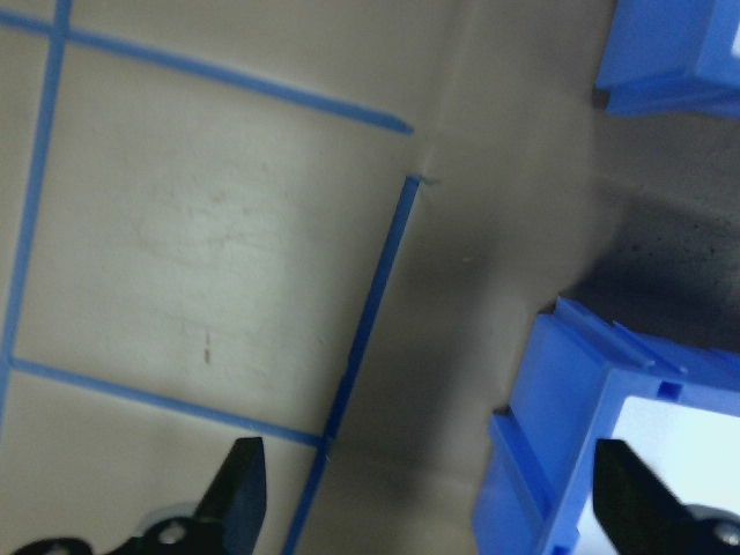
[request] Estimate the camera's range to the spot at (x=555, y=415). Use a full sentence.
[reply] From the viewpoint of this photo, the spot at (x=555, y=415) is 317 millimeters away.
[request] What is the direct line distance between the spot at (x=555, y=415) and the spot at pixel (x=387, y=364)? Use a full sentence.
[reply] From the spot at (x=555, y=415) to the spot at pixel (x=387, y=364) it is 126 millimeters.
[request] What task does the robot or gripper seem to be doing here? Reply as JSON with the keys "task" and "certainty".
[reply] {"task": "possibly moving toward a plastic container to pick it up or to move something in or out of it", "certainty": "low"}
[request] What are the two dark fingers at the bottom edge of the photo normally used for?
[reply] Gripping and holding objects
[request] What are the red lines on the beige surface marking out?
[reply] The lines are blue, not red; they mark out a grid.
